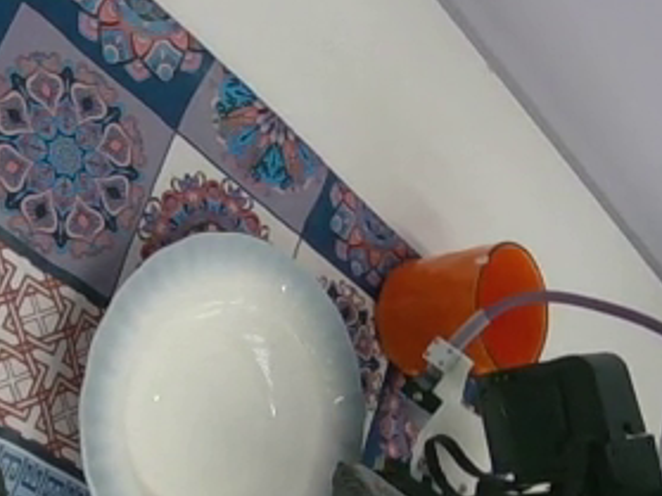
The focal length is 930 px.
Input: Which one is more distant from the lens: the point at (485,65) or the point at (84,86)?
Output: The farther one is the point at (485,65).
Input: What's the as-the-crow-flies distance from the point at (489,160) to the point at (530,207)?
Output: Best guess: 6.9 cm.
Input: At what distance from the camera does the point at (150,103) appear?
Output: The point at (150,103) sits about 54.2 cm away.
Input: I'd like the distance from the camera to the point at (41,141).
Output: I'd estimate 48.2 cm.
